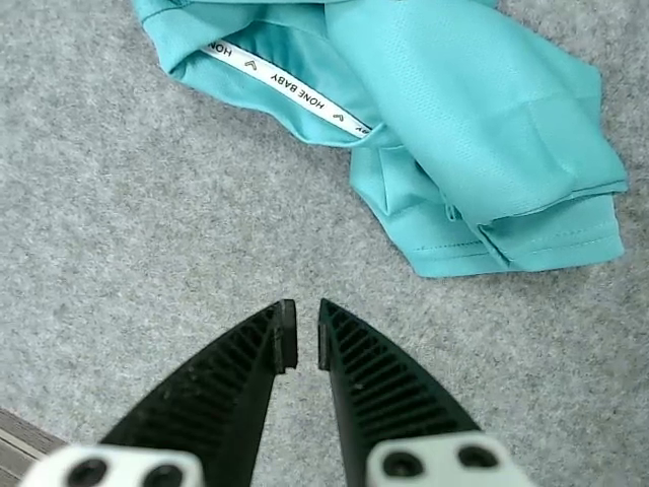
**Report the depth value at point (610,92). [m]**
0.224 m

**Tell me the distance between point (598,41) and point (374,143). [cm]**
12.4 cm

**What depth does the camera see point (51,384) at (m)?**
0.284 m

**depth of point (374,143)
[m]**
0.197 m

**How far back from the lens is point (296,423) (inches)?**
10.9 in

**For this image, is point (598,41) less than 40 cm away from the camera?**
yes

